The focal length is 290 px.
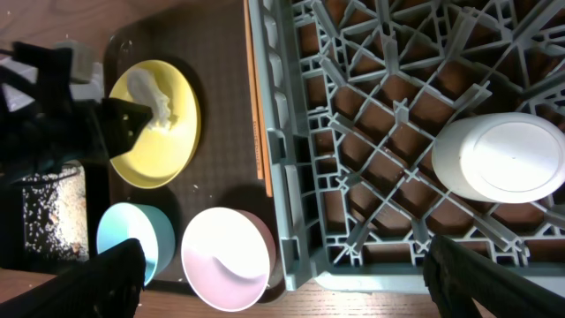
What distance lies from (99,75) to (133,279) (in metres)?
0.486

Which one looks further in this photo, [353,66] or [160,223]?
[160,223]

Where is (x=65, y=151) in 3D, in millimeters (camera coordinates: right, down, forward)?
(-222, -6, 294)

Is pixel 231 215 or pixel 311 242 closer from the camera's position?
pixel 311 242

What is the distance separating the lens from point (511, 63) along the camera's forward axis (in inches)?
9.96

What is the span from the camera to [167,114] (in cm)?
41.1

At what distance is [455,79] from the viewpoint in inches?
10.76

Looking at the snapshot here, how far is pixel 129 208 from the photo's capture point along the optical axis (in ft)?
1.285

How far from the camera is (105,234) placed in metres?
0.404

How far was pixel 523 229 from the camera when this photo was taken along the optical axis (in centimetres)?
25.3

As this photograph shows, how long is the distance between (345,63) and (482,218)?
0.199 metres

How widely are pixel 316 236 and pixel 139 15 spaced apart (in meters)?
0.428

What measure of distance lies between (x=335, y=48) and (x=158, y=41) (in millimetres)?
276

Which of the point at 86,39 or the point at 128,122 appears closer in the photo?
the point at 128,122

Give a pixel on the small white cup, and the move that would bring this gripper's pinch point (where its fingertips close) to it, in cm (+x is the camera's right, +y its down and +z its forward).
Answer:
(511,159), offset (14.4, -3.4, 8.1)

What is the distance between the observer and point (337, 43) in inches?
12.25

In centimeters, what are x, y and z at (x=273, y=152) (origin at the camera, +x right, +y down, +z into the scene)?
(-0.6, -0.5, 25.2)

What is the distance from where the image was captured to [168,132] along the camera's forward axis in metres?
0.414
